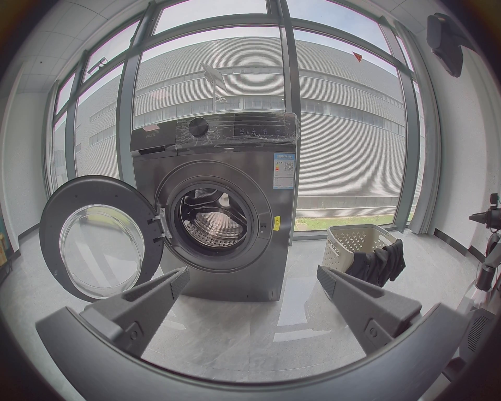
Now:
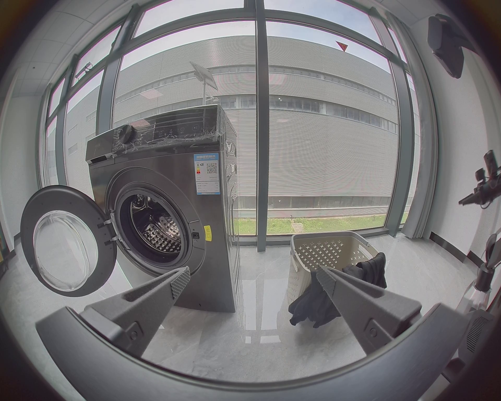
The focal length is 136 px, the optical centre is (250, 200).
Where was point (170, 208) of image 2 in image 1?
[241, 201]
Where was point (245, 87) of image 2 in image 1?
[275, 91]
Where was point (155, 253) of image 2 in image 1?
[207, 248]
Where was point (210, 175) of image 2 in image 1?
[287, 172]
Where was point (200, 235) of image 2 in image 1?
[267, 226]
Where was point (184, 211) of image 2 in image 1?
[256, 204]
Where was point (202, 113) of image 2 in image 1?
[282, 119]
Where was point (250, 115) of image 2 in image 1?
hidden
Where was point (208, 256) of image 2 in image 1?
[271, 245]
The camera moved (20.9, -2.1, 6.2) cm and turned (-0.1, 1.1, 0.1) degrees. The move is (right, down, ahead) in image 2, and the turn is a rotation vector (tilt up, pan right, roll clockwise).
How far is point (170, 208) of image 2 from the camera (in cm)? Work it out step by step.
Match in image 1: (241, 201)
Lens distortion: too large to triangulate
Depth ≈ 38.0 cm
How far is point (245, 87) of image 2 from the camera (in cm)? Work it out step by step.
Match in image 1: (275, 91)
Lens distortion: too large to triangulate
Depth ≈ 80.4 cm
